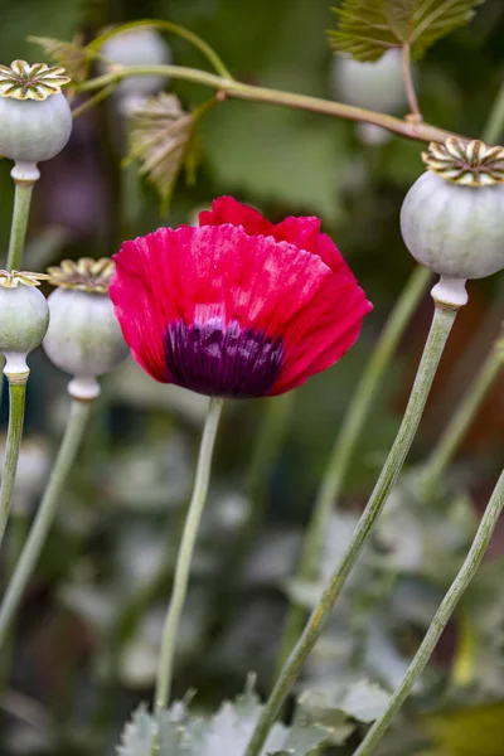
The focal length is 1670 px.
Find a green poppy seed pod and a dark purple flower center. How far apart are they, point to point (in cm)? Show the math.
Green poppy seed pod: at (83, 324), depth ≈ 58.6 cm
Dark purple flower center: at (222, 358), depth ≈ 56.0 cm
Difference across the image ≈ 5.1 cm
Depth difference = 58.6 - 56.0 = 2.6 cm
Total distance = √(difference across the image² + depth difference²) = √(5.1² + 2.6²) = 5.7 cm
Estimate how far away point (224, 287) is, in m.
0.545
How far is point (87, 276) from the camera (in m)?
0.601
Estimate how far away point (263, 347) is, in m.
0.557
